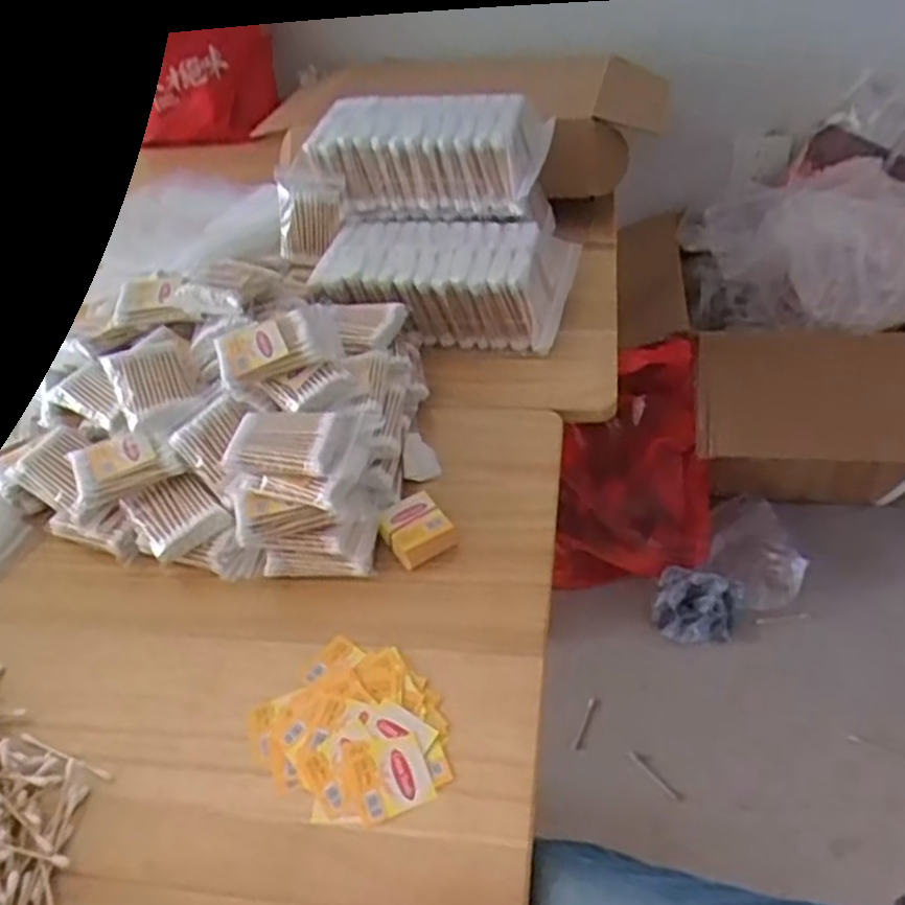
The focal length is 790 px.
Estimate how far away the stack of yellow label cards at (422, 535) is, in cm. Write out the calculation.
Endpoints: (397, 502), (436, 557)
Actual size ≈ 4.8 cm
Size in pixels = √((436 − 397)² + (557 − 502)²) = 67 px
Depth = focal length × actual size ÷ size in pixels = 790 × 4.8 ÷ 67 = 56.6 cm
